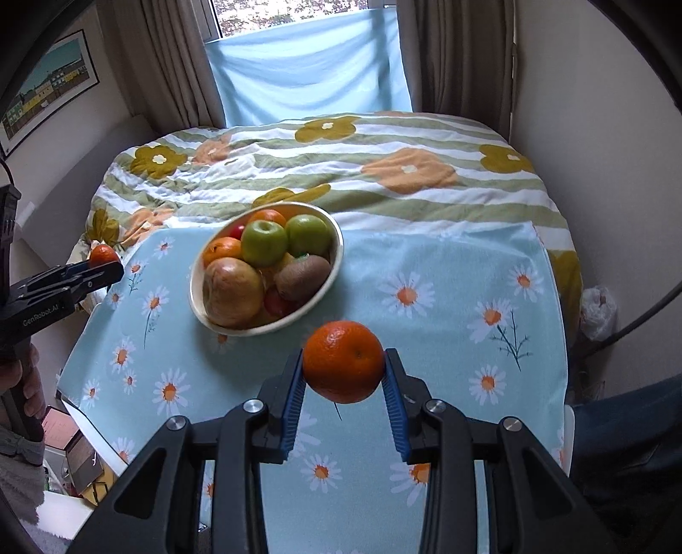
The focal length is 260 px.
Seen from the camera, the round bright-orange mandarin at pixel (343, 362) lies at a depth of 10.1 cm.
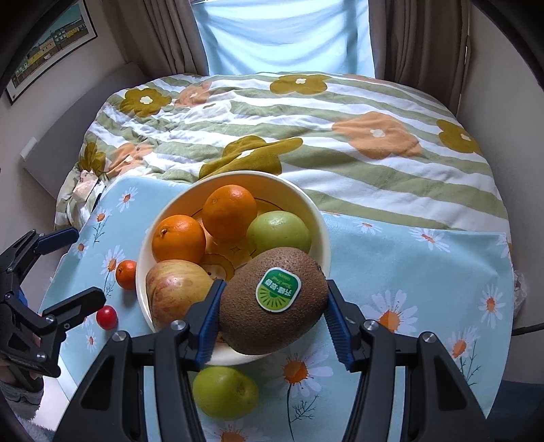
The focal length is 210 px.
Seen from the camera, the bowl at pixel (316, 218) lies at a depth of 18.6 cm.
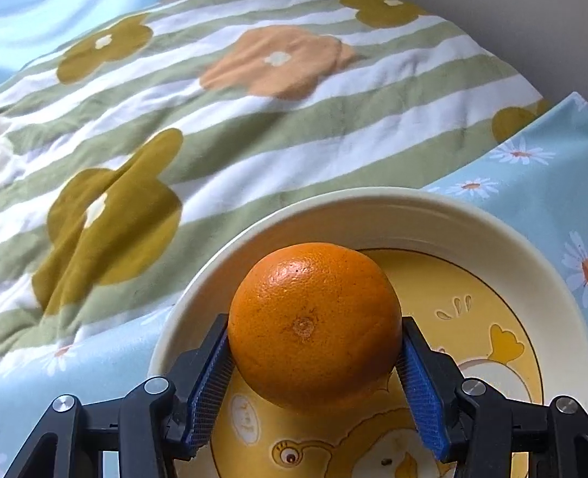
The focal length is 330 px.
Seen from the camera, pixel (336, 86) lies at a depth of 51.9 cm.
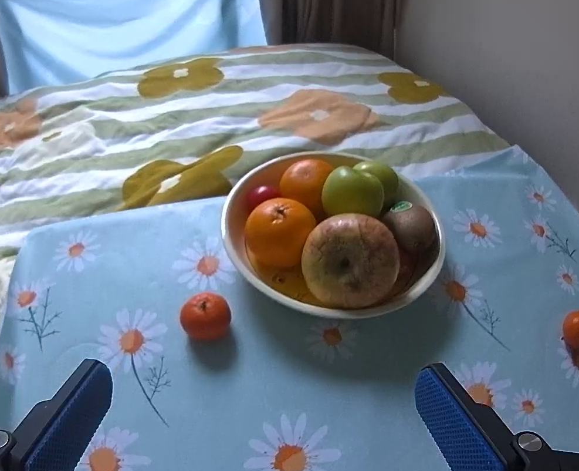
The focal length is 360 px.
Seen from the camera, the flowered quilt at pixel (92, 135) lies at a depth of 80.2 cm.
